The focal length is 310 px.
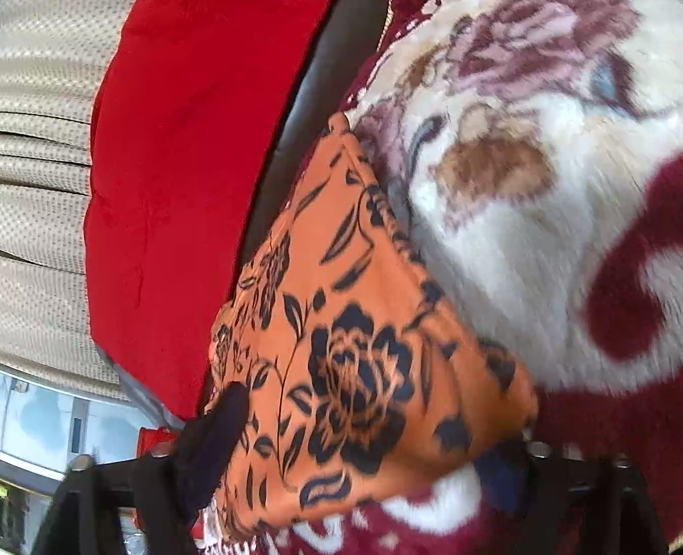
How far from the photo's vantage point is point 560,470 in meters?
0.057

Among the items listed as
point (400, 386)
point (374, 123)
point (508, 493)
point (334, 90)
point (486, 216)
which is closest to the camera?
point (508, 493)

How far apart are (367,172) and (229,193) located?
411mm

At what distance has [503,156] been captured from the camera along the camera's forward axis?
0.387ft

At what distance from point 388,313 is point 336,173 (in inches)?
4.40

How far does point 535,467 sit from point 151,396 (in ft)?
4.151

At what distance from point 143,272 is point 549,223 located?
2.636ft

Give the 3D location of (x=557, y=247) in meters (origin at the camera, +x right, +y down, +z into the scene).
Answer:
(0.076, -0.012, 0.092)

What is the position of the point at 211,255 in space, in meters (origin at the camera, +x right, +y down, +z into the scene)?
(-0.252, -0.046, 0.578)

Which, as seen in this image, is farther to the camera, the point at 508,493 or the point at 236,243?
the point at 236,243

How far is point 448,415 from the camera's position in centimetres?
8.6

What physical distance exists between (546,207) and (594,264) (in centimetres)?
2.9

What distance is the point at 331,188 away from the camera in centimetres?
19.0

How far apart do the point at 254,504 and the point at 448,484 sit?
14.5 centimetres

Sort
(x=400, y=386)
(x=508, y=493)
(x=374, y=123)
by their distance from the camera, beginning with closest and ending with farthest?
(x=508, y=493) → (x=400, y=386) → (x=374, y=123)

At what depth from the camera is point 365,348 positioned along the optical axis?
0.401 feet

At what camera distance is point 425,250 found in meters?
0.156

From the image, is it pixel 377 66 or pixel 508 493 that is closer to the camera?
pixel 508 493

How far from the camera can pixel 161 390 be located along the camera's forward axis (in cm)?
86.1

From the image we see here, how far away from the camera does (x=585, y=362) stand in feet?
0.250

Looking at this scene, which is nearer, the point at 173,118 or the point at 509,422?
the point at 509,422

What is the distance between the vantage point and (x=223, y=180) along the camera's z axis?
1.655 ft

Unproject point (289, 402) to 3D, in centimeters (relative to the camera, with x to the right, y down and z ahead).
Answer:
(-3.0, 7.2, 17.0)
